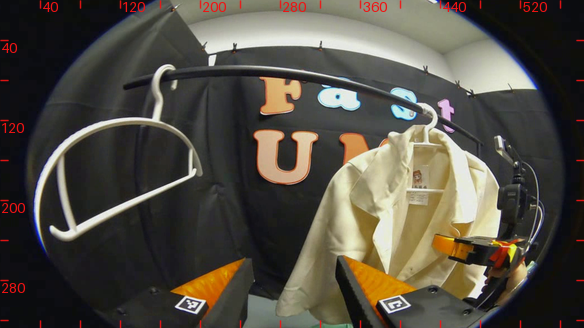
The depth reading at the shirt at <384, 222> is 265 mm.
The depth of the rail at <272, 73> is 219 mm.
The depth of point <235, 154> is 1040 mm.
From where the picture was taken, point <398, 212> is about 281 mm away.
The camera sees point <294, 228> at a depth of 993 mm.
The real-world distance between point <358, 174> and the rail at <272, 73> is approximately 253 mm.
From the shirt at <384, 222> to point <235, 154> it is 941 mm.
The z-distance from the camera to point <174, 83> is 198 mm.
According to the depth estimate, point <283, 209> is 995 mm from the camera.
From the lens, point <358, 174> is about 329 mm away.
